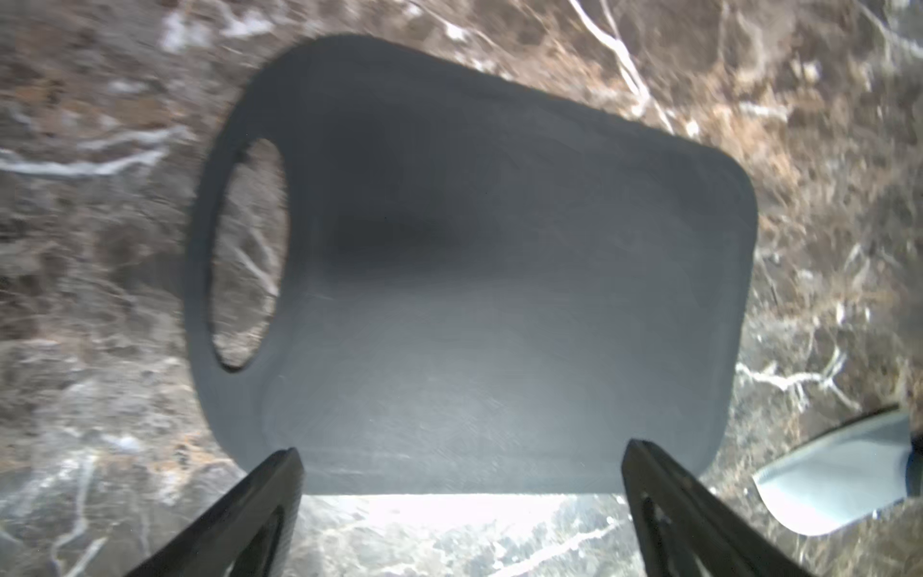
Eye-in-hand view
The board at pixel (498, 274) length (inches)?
Around 12.7 inches, longest side.
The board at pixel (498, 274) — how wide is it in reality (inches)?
Just about 8.3 inches.
